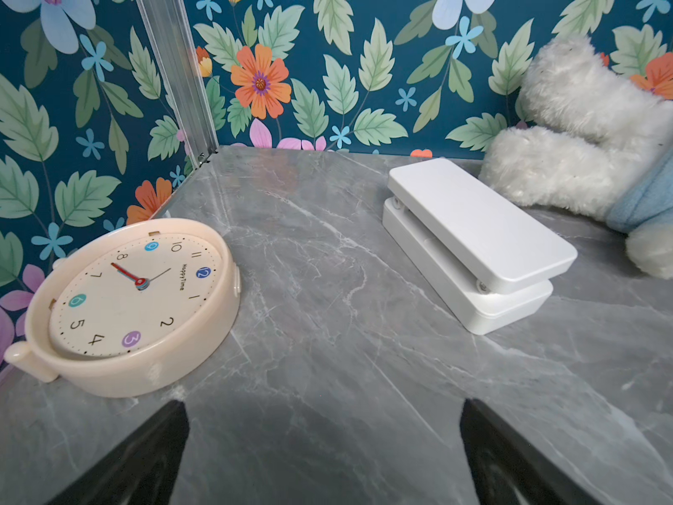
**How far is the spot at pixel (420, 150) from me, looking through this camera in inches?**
about 17.3 in

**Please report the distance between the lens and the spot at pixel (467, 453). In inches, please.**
about 3.7 in

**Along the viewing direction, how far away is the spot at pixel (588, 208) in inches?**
about 10.9 in

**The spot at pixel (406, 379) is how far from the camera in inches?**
about 7.4 in

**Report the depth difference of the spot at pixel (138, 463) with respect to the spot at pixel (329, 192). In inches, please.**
about -10.9 in

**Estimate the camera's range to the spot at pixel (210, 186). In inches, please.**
about 14.1 in

